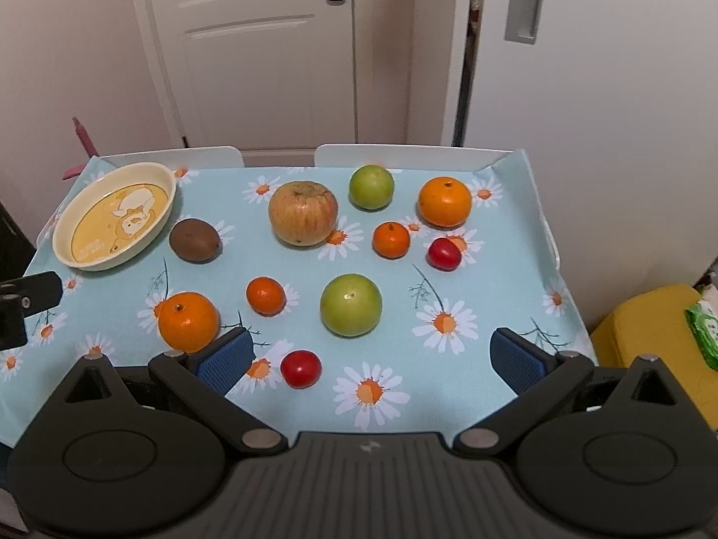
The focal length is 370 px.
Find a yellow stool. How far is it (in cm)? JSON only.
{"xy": [662, 335], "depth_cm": 63.1}
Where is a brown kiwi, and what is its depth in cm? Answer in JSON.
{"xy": [195, 239], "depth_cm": 36.5}
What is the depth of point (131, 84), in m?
1.07
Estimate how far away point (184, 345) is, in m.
0.29
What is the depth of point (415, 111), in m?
1.03
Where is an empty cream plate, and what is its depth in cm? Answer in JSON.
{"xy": [60, 235], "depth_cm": 37.7}
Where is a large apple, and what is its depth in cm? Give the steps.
Position in the image: (303, 212)
Edges: (268, 214), (338, 214)
Span in pixels = 338 - 268 = 70 px
Physical span ~ 7.1 cm
Distance from the camera = focal length * physical span / span in pixels = 370 * 7.1 / 70 = 37.5 cm
